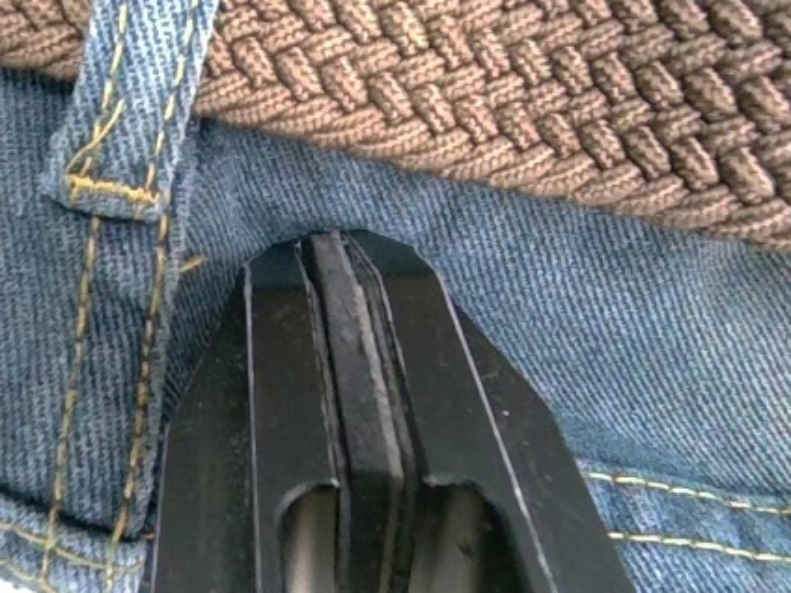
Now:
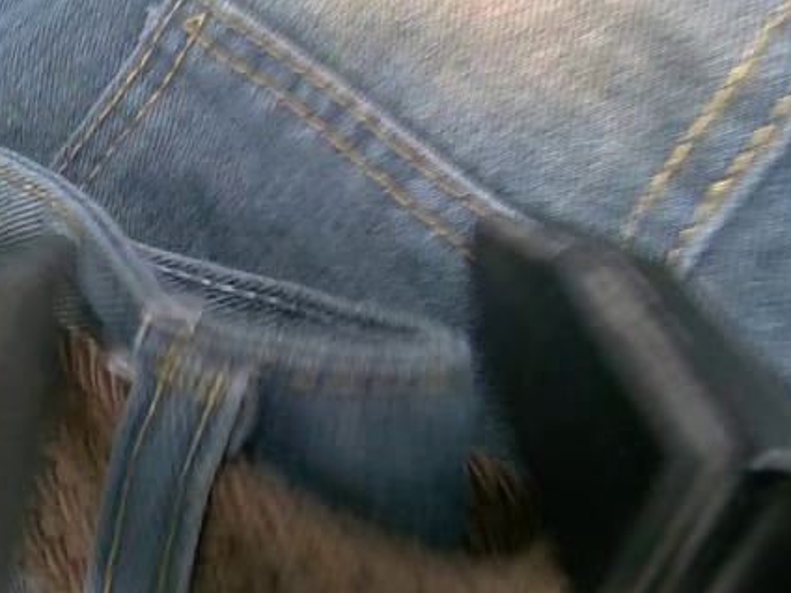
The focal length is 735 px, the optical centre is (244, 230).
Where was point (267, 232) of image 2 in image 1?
out of view
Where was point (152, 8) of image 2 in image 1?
out of view
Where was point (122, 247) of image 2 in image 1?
out of view
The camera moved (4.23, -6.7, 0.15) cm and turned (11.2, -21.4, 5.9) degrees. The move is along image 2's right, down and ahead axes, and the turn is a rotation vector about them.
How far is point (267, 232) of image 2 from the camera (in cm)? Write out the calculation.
Same point in image 1: out of view, so can't triangulate
Estimated depth ≈ 11.4 cm
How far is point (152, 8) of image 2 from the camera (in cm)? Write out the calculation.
Same point in image 1: out of view, so can't triangulate
Estimated depth ≈ 12.9 cm
